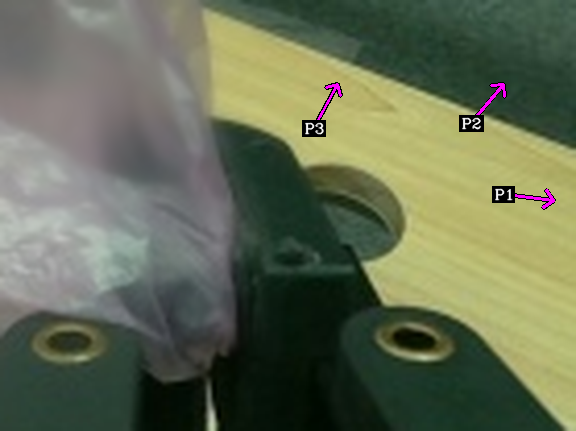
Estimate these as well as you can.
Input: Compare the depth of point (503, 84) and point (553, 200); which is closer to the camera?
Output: point (553, 200)
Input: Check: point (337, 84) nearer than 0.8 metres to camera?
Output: Yes
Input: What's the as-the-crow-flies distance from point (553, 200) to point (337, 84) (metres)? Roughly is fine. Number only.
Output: 0.10
